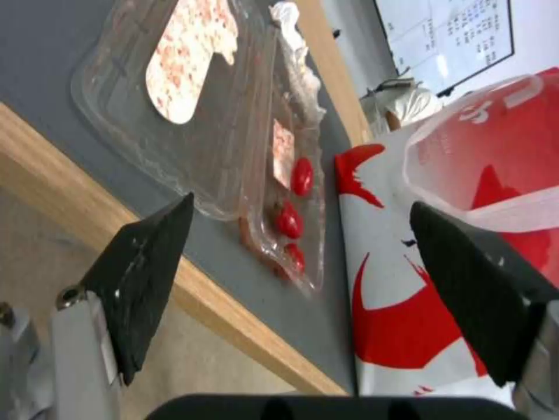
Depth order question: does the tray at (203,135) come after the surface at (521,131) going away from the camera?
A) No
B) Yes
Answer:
A
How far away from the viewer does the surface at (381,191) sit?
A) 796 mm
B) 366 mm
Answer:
B
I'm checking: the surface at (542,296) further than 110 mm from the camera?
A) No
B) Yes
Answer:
A
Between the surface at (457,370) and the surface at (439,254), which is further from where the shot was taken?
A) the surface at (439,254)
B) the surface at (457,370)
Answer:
B
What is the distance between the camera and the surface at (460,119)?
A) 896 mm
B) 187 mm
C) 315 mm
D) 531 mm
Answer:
C
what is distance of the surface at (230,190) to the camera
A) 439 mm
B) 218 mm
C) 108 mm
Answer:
B
